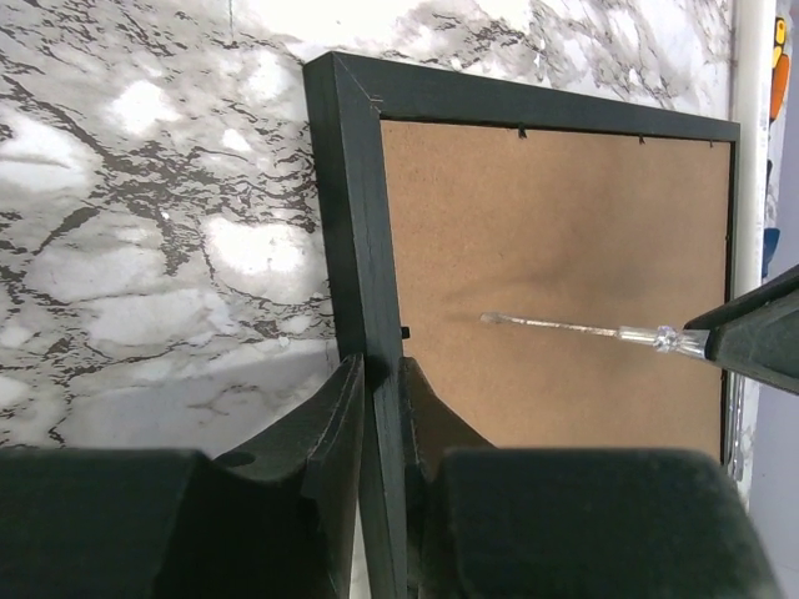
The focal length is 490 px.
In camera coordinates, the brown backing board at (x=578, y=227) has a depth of 9.5 in.
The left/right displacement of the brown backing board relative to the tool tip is 3.7 in right.
